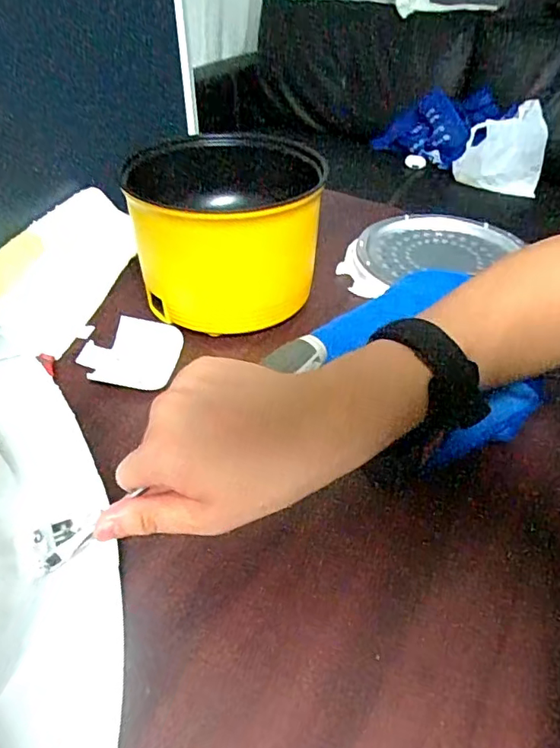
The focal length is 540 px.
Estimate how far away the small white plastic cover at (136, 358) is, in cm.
44.9
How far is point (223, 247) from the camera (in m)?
0.457
